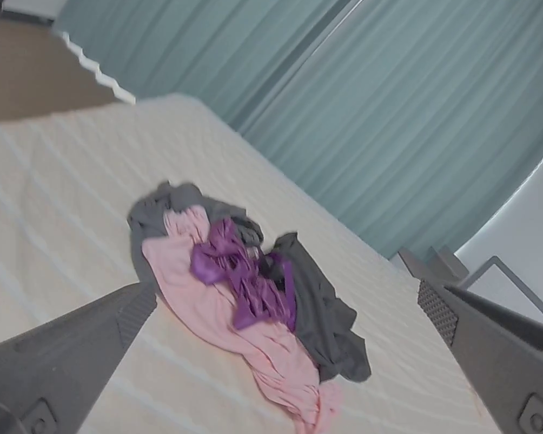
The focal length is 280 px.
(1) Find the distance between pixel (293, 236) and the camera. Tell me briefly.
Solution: Around 0.7 metres.
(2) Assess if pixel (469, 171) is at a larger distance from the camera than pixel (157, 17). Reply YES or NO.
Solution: YES.
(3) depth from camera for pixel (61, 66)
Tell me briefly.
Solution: 1.3 metres.
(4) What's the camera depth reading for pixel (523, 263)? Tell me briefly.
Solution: The depth is 1.3 metres.
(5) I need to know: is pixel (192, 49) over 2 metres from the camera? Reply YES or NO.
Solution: NO.
